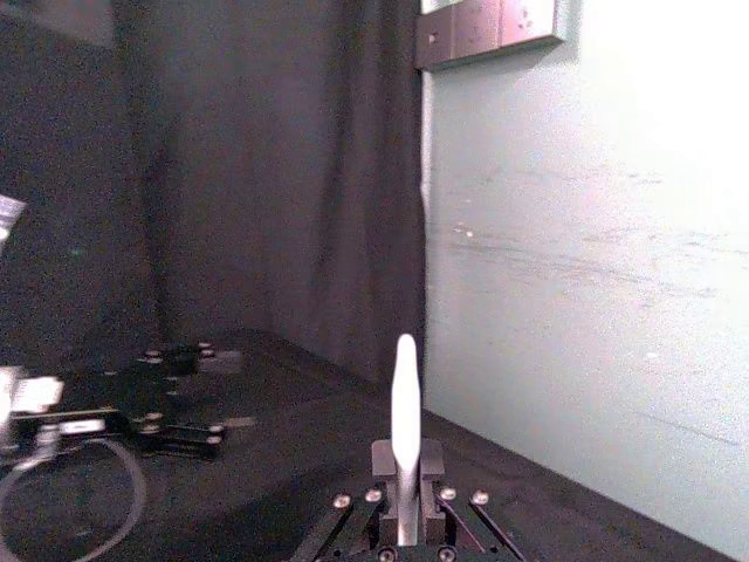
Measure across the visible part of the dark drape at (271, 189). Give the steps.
True size ≈ 47.1 cm
Edge pixels: (144, 192), (418, 186)
Apparent size = √((418 - 144)² + (192 - 186)²) = 274 px
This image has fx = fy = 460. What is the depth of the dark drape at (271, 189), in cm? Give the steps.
Depth = focal length · true size / apparent size = 460 · 47.1 / 274 = 79.1 cm
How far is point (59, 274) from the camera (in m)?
0.674
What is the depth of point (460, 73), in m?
0.809
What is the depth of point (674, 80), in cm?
57.9
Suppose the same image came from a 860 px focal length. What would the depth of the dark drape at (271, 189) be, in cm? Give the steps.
Depth = focal length · true size / apparent size = 860 · 47.1 / 274 = 147.8 cm
